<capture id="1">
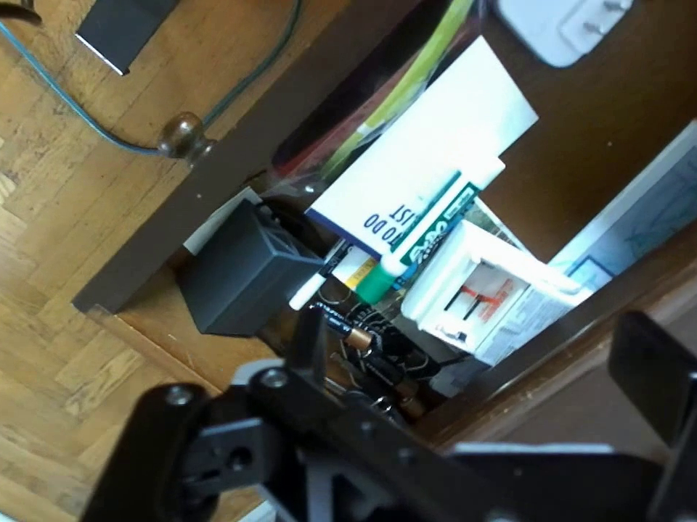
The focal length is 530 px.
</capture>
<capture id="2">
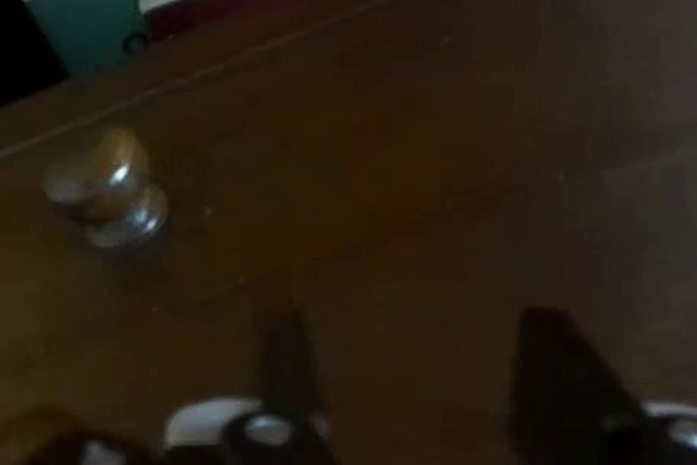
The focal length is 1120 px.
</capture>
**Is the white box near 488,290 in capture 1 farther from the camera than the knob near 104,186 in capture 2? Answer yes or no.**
yes

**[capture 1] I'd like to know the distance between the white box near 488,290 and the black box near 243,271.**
5.8 inches

